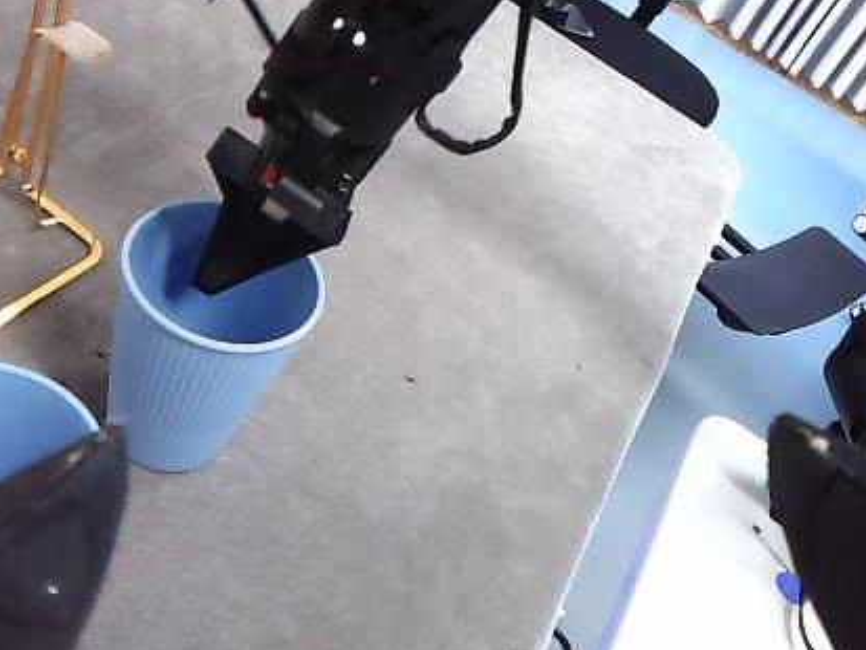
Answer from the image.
Prompt: How far are the pincers' tips from the ribbed blue cup at (x=198, y=357)?
A. 0.830 meters B. 0.261 meters C. 0.384 meters D. 0.564 meters
Response: B

